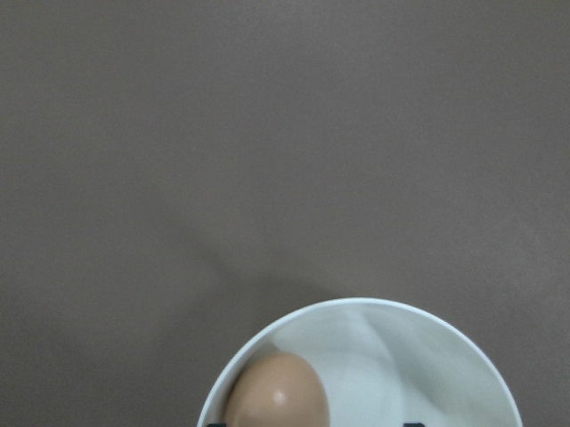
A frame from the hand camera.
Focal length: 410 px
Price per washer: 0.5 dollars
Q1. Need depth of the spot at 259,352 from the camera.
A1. around 17.1 centimeters

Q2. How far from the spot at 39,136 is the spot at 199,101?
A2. around 7.4 centimeters

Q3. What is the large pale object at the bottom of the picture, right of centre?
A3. It is a white bowl or similar round dish, partly cut off by the edge of the photo.

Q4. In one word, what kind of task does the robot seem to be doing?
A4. Grasping

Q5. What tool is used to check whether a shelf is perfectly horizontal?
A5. A spirit level

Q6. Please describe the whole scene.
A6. A pale, round dish sits on a plain grey-brown surface at the bottom of the view. Inside it, near its left side, is a smooth, brownish, egg-like object. The rest of the surface is empty, with soft shadows around the dish.

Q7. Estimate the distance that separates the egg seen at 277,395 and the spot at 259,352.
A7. around 2.0 centimeters

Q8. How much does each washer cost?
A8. 0.5 dollars

